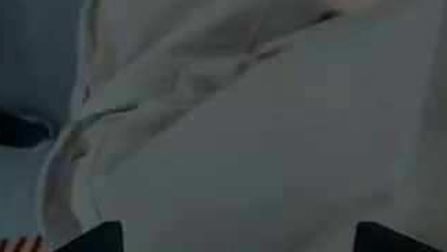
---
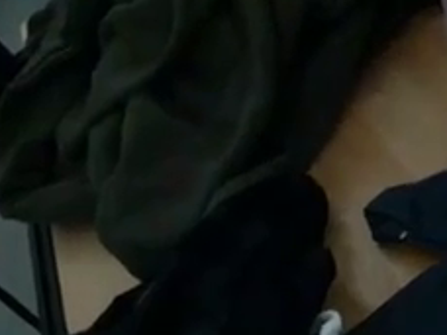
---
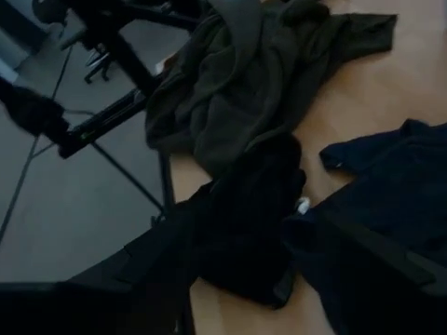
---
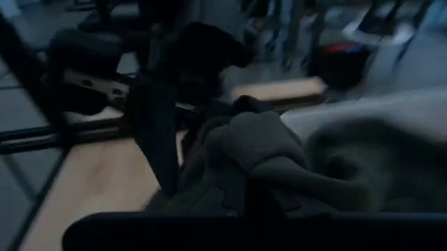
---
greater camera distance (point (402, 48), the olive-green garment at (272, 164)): point (402, 48)
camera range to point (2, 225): 43 cm
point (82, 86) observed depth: 16 cm
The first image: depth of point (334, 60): 14 cm
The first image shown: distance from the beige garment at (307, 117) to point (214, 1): 10 cm
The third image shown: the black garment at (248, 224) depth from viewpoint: 31 cm
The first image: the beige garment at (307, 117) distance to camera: 13 cm
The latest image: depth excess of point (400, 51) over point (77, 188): 211 cm
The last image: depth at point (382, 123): 28 cm
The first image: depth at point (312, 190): 13 cm
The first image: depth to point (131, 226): 12 cm
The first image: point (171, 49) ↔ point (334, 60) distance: 9 cm
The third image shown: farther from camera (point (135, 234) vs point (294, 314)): point (135, 234)
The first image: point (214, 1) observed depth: 21 cm
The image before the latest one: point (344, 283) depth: 8 cm
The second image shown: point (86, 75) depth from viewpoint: 49 cm
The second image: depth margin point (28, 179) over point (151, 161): 11 cm
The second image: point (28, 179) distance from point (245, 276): 24 cm
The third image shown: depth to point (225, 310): 32 cm
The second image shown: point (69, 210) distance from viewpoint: 48 cm
